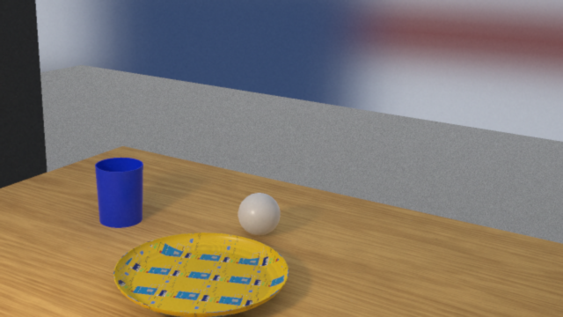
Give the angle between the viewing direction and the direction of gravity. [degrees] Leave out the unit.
72

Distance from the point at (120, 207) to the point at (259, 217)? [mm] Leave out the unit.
223

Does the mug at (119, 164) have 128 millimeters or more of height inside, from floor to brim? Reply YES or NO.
NO

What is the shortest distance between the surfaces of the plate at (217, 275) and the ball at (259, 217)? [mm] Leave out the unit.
39

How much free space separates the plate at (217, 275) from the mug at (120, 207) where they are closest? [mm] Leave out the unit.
111

